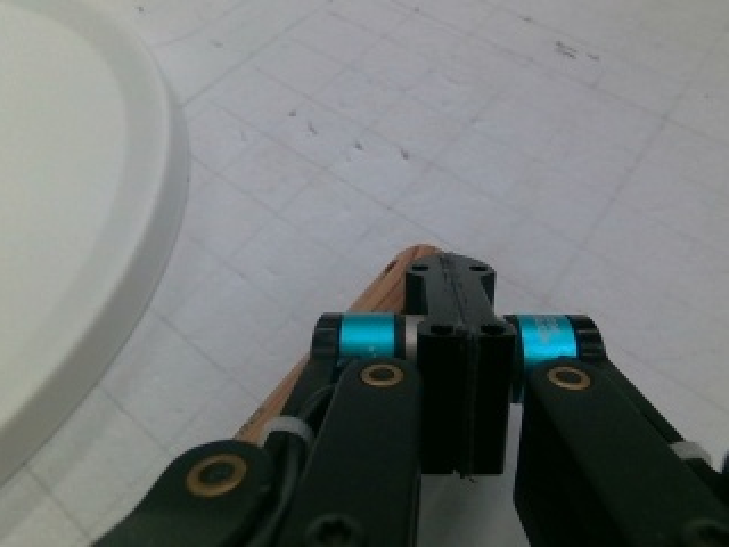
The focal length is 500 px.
Please report the distance between the lens and the spot at <228, 203>.

0.140 meters

The spot at <297, 388> or the spot at <10, 242>, which one's closer?

the spot at <297, 388>

Depth order question: does the spot at <76, 92> come after the spot at <680, 231> going away from the camera? (Y/N)

Y

In the actual world, the spot at <228, 203> is how far from the spot at <10, 242>?

0.052 meters

Measure how far the spot at <680, 231> and the spot at <76, 92> are from each other.

0.177 meters

